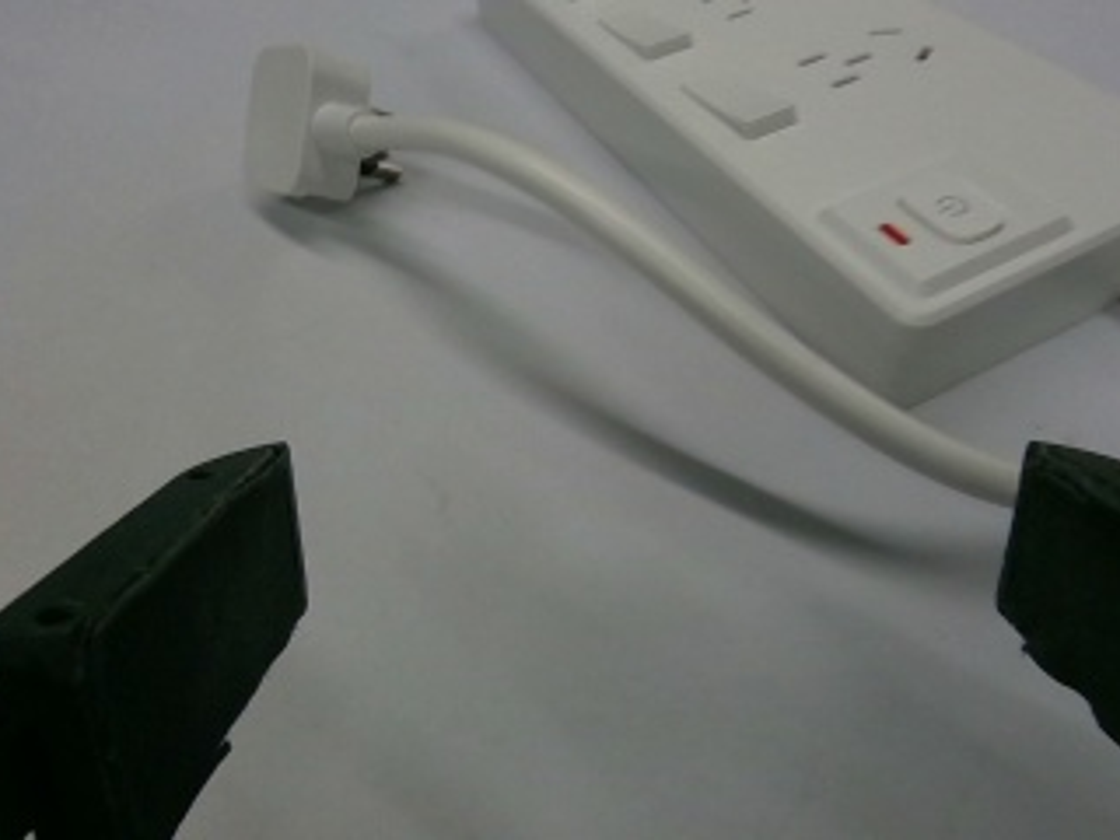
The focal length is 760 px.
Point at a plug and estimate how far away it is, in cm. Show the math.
Position in the image: (309, 162)
Edges: (322, 54), (322, 197)
Span in the image = 197 - 54 = 143 px
Physical span ~ 3.3 cm
Depth = focal length * physical span / span in the image = 760 * 3.3 / 143 = 17.5 cm
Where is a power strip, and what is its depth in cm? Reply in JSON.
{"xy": [922, 187], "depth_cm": 15.0}
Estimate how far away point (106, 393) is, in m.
0.170
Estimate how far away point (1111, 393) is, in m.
0.146
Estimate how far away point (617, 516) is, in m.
0.139
